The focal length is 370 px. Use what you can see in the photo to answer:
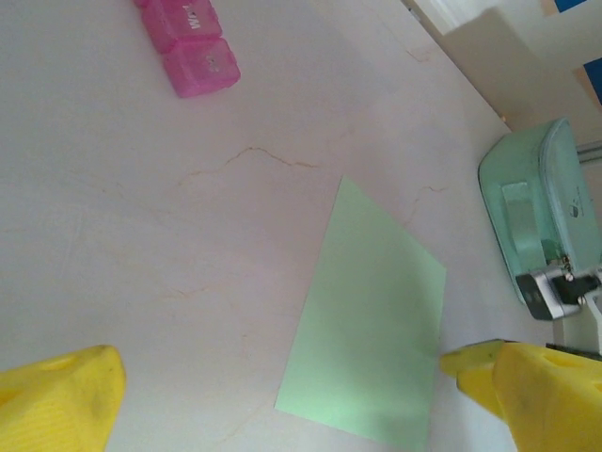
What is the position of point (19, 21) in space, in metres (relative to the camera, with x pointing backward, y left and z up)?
(-0.178, 0.137, 0.099)

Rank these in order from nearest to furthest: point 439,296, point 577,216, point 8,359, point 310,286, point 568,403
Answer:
point 568,403 → point 8,359 → point 310,286 → point 439,296 → point 577,216

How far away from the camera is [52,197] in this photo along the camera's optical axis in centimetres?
17.7

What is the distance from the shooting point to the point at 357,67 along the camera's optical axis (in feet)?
1.221

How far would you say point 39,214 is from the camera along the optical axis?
17.2 centimetres

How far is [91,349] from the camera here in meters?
0.087

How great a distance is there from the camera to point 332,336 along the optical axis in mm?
291

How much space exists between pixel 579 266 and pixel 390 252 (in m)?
0.345

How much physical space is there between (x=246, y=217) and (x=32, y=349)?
0.136 meters

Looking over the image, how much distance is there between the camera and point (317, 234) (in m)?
0.296

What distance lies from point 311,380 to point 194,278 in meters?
0.120

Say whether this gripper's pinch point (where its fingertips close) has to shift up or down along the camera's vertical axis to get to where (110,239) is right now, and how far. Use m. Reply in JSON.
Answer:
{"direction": "up", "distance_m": 0.027}

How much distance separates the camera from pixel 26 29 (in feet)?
0.590

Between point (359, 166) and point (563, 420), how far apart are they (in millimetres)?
294

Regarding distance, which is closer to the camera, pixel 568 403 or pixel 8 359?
pixel 568 403

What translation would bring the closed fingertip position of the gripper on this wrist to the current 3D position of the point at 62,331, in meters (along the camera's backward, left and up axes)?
(-0.078, 0.114, -0.015)

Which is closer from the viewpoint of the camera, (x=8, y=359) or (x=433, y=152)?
(x=8, y=359)

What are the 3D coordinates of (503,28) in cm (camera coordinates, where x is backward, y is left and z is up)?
(-53.1, -29.3, 28.5)

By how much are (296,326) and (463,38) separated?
1.701ft

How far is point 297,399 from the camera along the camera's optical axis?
0.849 feet

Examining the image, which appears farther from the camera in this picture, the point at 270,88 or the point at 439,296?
the point at 439,296

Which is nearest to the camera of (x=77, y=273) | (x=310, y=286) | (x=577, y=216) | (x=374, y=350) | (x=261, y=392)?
(x=77, y=273)

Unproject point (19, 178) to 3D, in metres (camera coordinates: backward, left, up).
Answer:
(-0.169, 0.130, 0.022)

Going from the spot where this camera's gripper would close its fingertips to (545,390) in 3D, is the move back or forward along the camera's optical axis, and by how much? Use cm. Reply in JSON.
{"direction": "back", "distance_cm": 1.9}

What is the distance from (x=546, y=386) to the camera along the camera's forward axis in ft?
0.243

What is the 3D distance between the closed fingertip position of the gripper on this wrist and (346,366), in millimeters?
220

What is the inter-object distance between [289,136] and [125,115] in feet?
0.405
